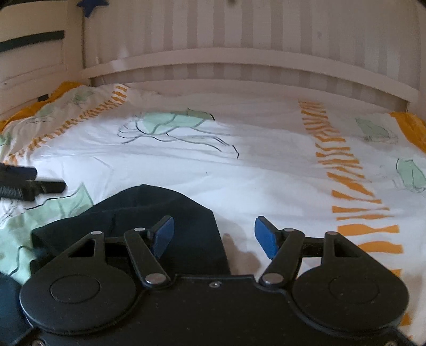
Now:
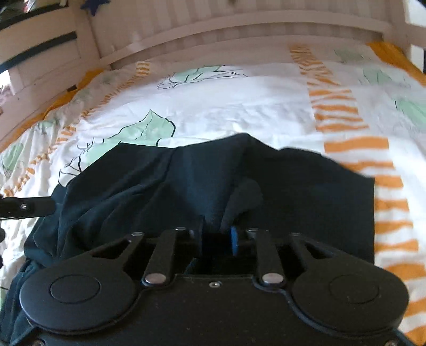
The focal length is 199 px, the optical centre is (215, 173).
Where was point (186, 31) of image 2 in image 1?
[179, 58]
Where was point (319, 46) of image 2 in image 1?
[336, 109]
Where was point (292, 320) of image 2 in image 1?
on the gripper
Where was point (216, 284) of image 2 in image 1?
on the gripper
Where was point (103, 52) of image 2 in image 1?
[87, 62]
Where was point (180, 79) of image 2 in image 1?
[148, 128]
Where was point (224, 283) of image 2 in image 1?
on the gripper
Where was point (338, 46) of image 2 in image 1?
[358, 112]
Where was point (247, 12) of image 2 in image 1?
[258, 49]
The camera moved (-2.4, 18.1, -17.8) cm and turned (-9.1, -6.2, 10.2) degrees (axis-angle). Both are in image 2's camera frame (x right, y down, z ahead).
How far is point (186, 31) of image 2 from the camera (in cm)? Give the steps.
In image 1: (179, 58)
Lens distortion: too large to triangulate
Depth by eye ~ 89.0 cm
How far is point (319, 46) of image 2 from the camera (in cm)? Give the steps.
In image 1: (336, 109)
Lens distortion: too large to triangulate
Depth by eye ~ 70.9 cm
